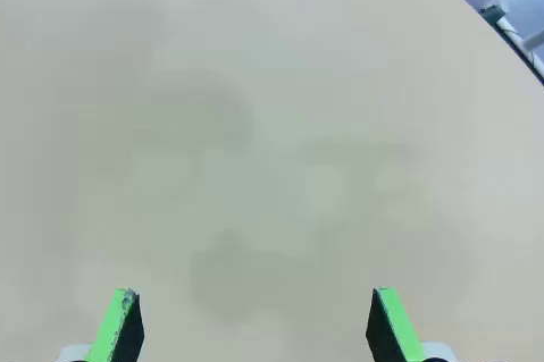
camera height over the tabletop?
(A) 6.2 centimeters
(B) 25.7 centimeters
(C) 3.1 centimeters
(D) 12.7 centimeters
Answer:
(B) 25.7 centimeters
